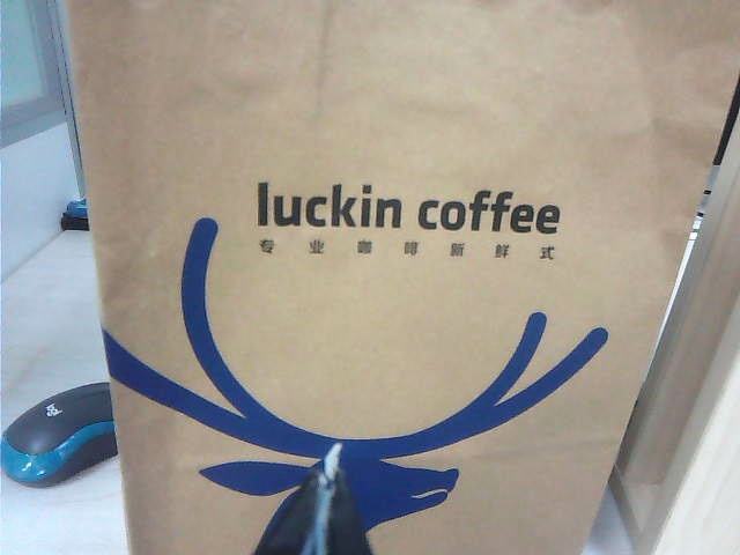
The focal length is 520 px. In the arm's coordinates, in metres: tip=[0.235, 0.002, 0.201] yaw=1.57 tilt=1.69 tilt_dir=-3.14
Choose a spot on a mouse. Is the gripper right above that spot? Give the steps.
Mouse: at (58, 434)
Where the gripper would land: below the image
Gap right in the image ≈ -0.175 m
Gap up in the image ≈ 0.190 m
Image right, in the arm's axes = (cos(yaw), sin(yaw)) = (cos(1.57), sin(1.57)) = (0.001, 1.000)
Image up, in the arm's axes = (-sin(yaw), cos(yaw)) = (-1.000, 0.001)
Move = gap right · image right + gap up · image up = -0.175 · (0.001, 1.000) + 0.190 · (-1.000, 0.001) = (-0.190, -0.175) m
New position = tip + move = (0.235, 0.002) + (-0.190, -0.175) = (0.045, -0.173) m
Length of the move = √((-0.190)² + (-0.175)²) = 0.258 m
Lined up (within 0.02 m)? 0.258 ≥ 0.02, so no
